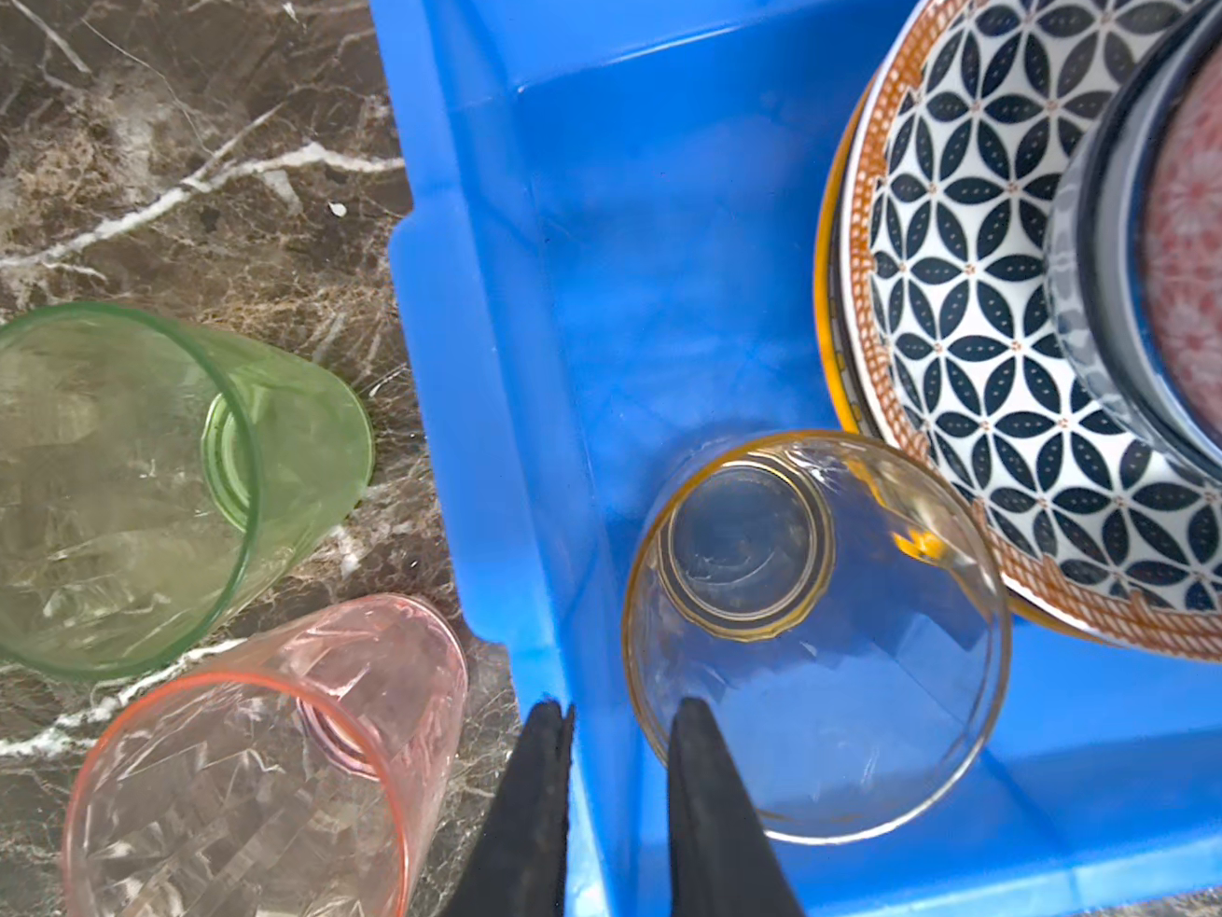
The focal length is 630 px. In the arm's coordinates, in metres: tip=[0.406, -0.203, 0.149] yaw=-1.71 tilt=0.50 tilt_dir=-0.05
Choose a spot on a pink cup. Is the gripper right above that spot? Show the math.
Pink cup: at (1213, 163)
Where the gripper would land: (628, 548)
Error right in the picture ≈ 0.105 m
Error up in the picture ≈ 0.086 m
Picture right, in the arm's axes = (cos(yaw), sin(yaw)) = (cos(-1.71), sin(-1.71)) = (-0.139, -0.990)
Picture up, in the arm's axes = (-sin(yaw), cos(yaw)) = (0.990, -0.139)
Move = error right × picture right + error up × picture up = 0.105 × (-0.139, -0.990) + 0.086 × (0.990, -0.139) = (0.071, -0.116) m
Target = tip + move = (0.406, -0.203) + (0.071, -0.116) = (0.477, -0.319) m
Distance to move = √(0.071² + (-0.116)²) = 0.136 m
Lined up (within 0.02 m)? 0.136 ≥ 0.02, so no
